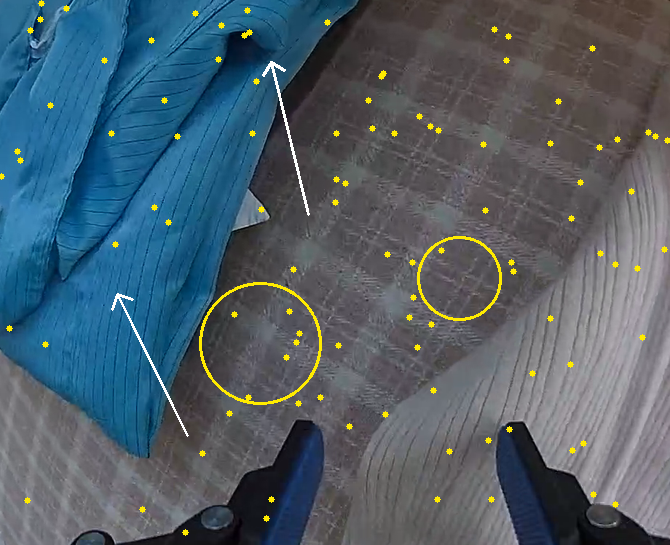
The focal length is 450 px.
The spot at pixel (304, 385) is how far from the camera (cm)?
The picture puts the spot at pixel (304, 385) at a depth of 17.7 centimeters.
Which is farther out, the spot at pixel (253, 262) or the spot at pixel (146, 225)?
Depth comparison of the spot at pixel (253, 262) and the spot at pixel (146, 225): the farther is the spot at pixel (253, 262).
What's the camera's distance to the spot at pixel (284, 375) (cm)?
By my estimate, the spot at pixel (284, 375) is 18.1 centimeters from the camera.
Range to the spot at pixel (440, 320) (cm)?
Looking through the camera, the spot at pixel (440, 320) is about 16.0 centimeters away.
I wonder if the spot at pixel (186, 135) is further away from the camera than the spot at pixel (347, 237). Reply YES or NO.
NO
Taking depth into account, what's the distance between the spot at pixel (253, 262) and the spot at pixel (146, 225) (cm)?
The spot at pixel (253, 262) and the spot at pixel (146, 225) are 5.7 centimeters apart.
